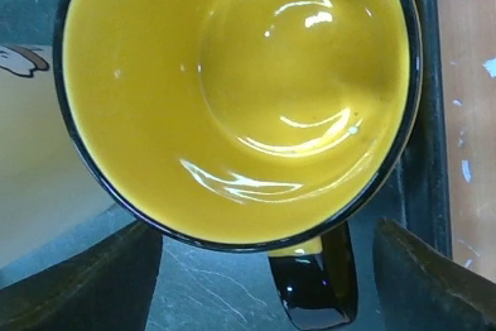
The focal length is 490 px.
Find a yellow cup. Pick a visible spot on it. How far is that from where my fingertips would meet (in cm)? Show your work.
Where the fingertips would meet: at (265, 229), depth ≈ 14.9 cm
Yellow cup: at (196, 15), depth ≈ 15.6 cm
Forward = object depth - fingertip depth = 15.6 - 14.9 = 0.7 cm
Right of the fingertips ≈ -2.2 cm
Down from the fingertips ≈ -6.7 cm
Distance = √(forward² + right² + down²) = √(0.7² + (-2.2)² + (-6.7)²) = 7.1 cm
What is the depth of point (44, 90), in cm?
16.8
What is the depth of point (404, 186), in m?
0.194
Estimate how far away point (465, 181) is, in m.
0.191
